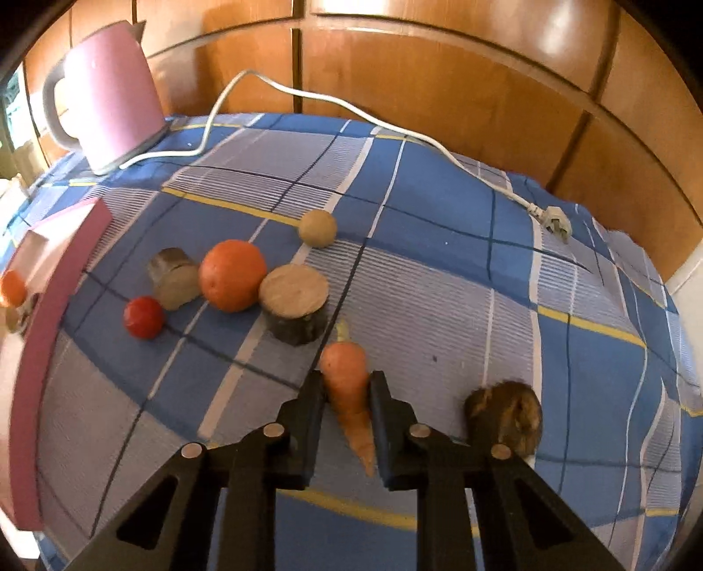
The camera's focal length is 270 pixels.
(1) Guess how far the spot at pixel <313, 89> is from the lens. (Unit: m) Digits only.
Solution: 0.287
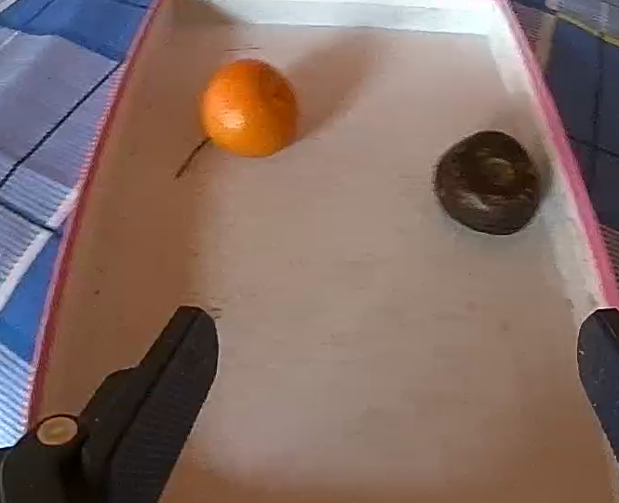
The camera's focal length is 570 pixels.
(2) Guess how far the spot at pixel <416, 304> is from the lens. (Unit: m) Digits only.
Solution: 0.208
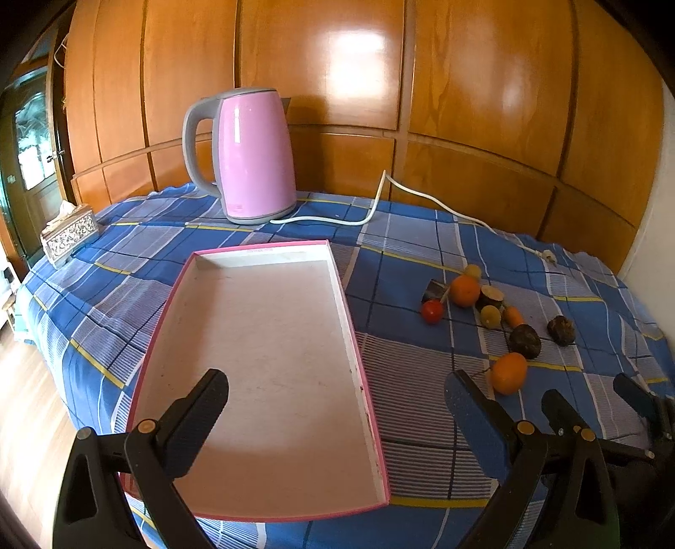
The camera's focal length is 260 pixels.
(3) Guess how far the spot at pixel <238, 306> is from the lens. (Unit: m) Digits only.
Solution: 0.275
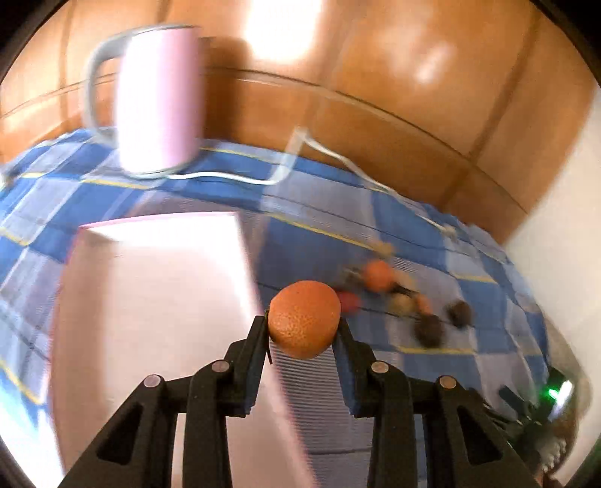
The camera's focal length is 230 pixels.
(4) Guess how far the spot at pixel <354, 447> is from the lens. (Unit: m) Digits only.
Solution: 0.148
